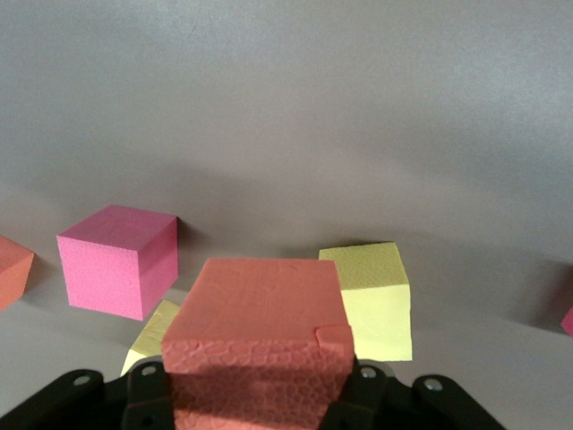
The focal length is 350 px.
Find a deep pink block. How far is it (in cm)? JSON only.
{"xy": [118, 254], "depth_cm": 23.3}
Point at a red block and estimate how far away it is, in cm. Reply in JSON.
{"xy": [257, 347], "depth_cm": 10.5}
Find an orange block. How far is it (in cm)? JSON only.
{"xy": [16, 257], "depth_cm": 30.7}
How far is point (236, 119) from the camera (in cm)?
24.6
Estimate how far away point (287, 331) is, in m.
0.109
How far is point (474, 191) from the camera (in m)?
0.247
